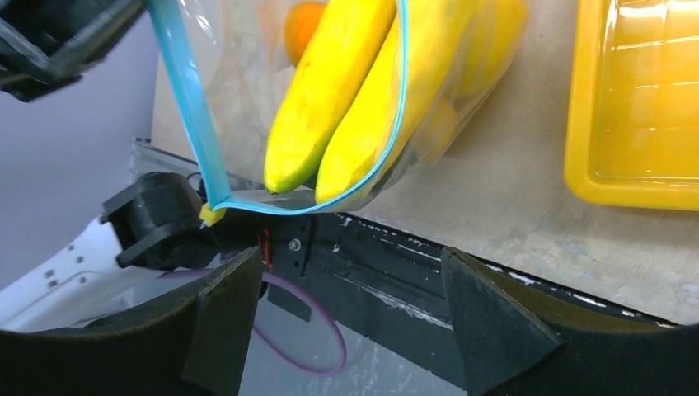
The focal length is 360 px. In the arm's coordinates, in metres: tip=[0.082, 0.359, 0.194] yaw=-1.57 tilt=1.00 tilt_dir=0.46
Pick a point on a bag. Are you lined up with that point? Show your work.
Bag: pixel (330, 92)
Where the gripper would land if lowered straight down: (477, 241)
Error right in the picture: about -0.017 m
Error up in the picture: about 0.078 m
Picture right, in the arm's axes = (cos(yaw), sin(yaw)) = (cos(-1.57), sin(-1.57)) = (0.001, -1.000)
Picture up, in the arm's axes = (-sin(yaw), cos(yaw)) = (1.000, 0.001)
Move = error right * picture right + error up * picture up = -0.017 * (0.001, -1.000) + 0.078 * (1.000, 0.001) = (0.078, 0.017) m
Goal = tip + move = (0.082, 0.359) + (0.078, 0.017) = (0.160, 0.376) m
Distance to move = sqrt(0.078^2 + 0.017^2) = 0.080 m
Lined up (within 0.02 m)? 0.080 >= 0.02, so no
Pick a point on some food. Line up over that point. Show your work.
Food: pixel (345, 43)
Where the gripper would land if lowered straight down: (477, 241)
Error right in the picture: about -0.011 m
Error up in the picture: about 0.102 m
Picture right, in the arm's axes = (cos(yaw), sin(yaw)) = (cos(-1.57), sin(-1.57)) = (0.001, -1.000)
Picture up, in the arm's axes = (-sin(yaw), cos(yaw)) = (1.000, 0.001)
Move = error right * picture right + error up * picture up = -0.011 * (0.001, -1.000) + 0.102 * (1.000, 0.001) = (0.102, 0.011) m
Goal = tip + move = (0.082, 0.359) + (0.102, 0.011) = (0.184, 0.370) m
Distance to move = sqrt(0.102^2 + 0.011^2) = 0.103 m
Lined up before the move (within 0.02 m)? 0.103 >= 0.02, so no
